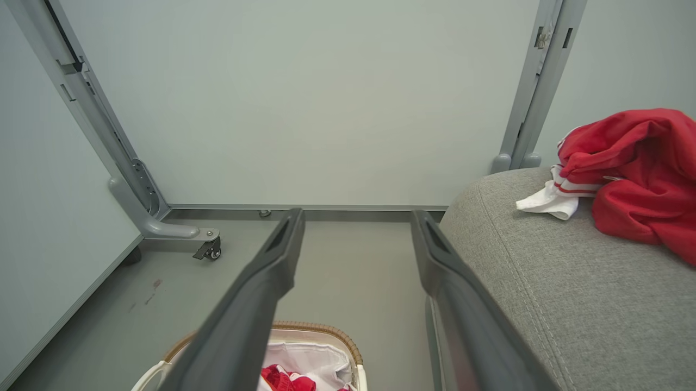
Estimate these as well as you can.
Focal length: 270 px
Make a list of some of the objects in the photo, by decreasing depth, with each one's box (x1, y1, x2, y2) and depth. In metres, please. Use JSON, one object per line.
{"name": "white partition board", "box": [60, 0, 538, 205], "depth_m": 0.615}
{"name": "laundry basket", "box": [132, 321, 368, 391], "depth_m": 0.417}
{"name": "gray fabric sofa", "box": [440, 168, 696, 391], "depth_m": 0.197}

